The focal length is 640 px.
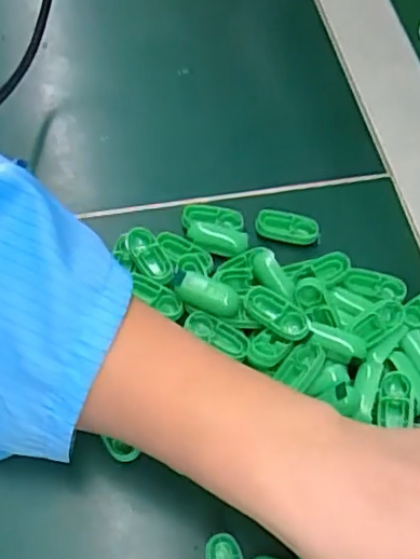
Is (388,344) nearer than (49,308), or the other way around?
(49,308)

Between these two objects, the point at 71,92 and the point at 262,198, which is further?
the point at 71,92

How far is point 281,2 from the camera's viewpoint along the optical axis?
45.4 cm

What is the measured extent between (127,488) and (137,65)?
0.290 metres

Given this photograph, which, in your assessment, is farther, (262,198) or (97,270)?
(262,198)

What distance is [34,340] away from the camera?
0.248m

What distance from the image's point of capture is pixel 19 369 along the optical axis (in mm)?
249

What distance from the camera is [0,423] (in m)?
0.258

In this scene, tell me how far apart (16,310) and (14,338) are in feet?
0.037

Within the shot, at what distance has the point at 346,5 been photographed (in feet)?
2.064

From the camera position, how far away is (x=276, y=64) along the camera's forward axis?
1.402 ft

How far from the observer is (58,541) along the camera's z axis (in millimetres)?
295

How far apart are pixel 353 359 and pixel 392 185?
137 mm

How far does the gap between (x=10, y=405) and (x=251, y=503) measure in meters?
0.104

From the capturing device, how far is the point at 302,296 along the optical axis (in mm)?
319

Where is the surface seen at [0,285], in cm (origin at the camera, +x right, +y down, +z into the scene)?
(-8.4, 0.3, 25.3)

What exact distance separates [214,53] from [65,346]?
0.265m

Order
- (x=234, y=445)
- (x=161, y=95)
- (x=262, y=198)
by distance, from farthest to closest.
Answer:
(x=161, y=95)
(x=262, y=198)
(x=234, y=445)

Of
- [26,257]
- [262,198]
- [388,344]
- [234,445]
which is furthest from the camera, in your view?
[262,198]

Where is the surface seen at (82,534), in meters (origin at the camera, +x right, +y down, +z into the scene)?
(-0.062, 0.124, 0.296)

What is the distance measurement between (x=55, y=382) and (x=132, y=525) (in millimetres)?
98

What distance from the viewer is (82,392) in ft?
0.804

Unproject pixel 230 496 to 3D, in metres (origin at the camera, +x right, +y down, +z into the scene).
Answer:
(0.007, 0.080, 0.230)
